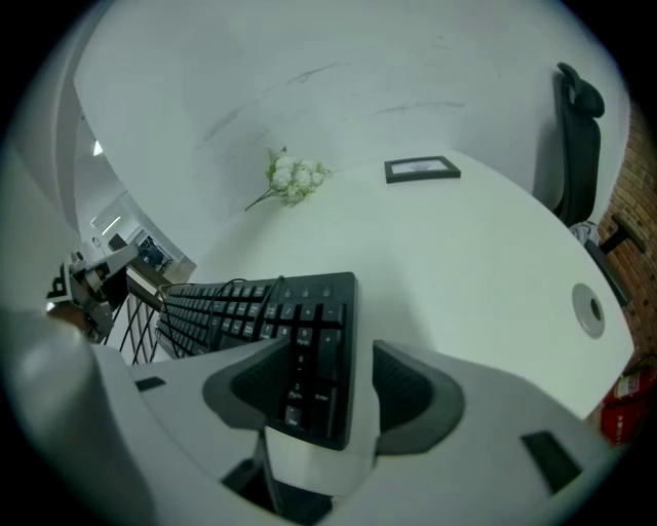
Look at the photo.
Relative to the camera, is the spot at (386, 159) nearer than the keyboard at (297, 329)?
No.
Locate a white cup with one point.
I can't find the white cup in this picture.
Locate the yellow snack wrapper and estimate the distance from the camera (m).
I don't see a yellow snack wrapper.
